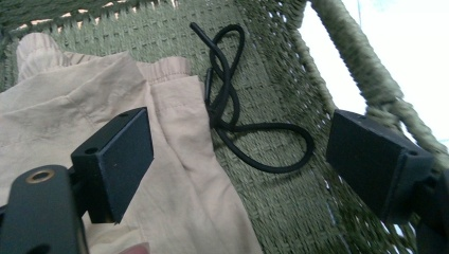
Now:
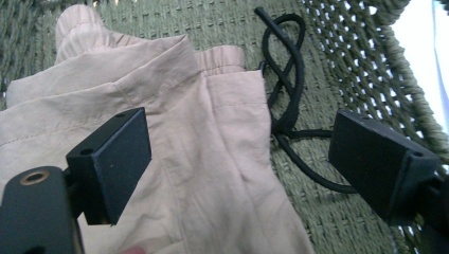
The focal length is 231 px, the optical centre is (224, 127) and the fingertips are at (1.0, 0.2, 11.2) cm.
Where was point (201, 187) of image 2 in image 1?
[149, 178]
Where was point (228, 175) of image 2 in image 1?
[170, 165]
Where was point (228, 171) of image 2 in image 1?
[170, 162]
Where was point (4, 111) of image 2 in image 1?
out of view
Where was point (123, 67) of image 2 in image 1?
[73, 82]
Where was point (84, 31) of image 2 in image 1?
[39, 54]
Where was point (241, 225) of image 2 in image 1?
[186, 208]
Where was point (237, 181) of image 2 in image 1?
[179, 170]
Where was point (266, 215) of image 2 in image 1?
[210, 199]
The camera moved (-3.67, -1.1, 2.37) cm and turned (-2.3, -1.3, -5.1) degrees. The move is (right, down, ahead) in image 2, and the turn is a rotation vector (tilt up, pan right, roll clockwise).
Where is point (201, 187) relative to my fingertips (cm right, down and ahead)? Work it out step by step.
In image 1: (149, 178)
Lens distortion: small
Without the rotation = (149, 178) rotated by (2.3, 1.3, 5.1) degrees = (152, 162)
Shift in x = 152 - 201 = -49 px
Pixels from centre = 152 - 224 = -72 px
Depth = (focal length × move right - pixels from centre × move ahead) / shift = (231 × (-3.67) - (-72) × 2.37) / (-49) = (-847.77 - (-170.64)) / (-49) = -677.13 / (-49) = 13.8 cm
Right of the camera = (x - centre x) × depth / focal length = (201 - 224) × 13.8 / 231 = -1.4 cm
Down from the camera = (y - centre y) × depth / focal length = (187 - 127) × 13.8 / 231 = 3.6 cm
From the fingertips = (right, down, depth) - fingertips = (-1.4, 3.6, 13.8) - (1.0, 0.2, 11.2) = (-2.4, 3.4, 2.6) cm
Would closing now pinch that exact spot? no
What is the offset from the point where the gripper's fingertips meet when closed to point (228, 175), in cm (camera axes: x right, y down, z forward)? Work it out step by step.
In image 1: (170, 165)
Lens distortion: small
Without the rotation = (170, 165) rotated by (2.3, 1.3, 5.1) degrees = (173, 151)
Shift in x = 173 - 228 = -55 px
Pixels from centre = 173 - 224 = -51 px
Depth = (focal length × move right - pixels from centre × move ahead) / shift = (231 × (-3.67) - (-51) × 2.37) / (-55) = (-847.77 - (-120.87)) / (-55) = -726.9 / (-55) = 13.2 cm
Right of the camera = (x - centre x) × depth / focal length = (228 - 224) × 13.2 / 231 = 0.2 cm
Down from the camera = (y - centre y) × depth / focal length = (175 - 127) × 13.2 / 231 = 2.7 cm
From the fingertips = (right, down, depth) - fingertips = (0.2, 2.7, 13.2) - (1.0, 0.2, 11.2) = (-0.8, 2.5, 2.0) cm
Would closing now pinch that exact spot? no
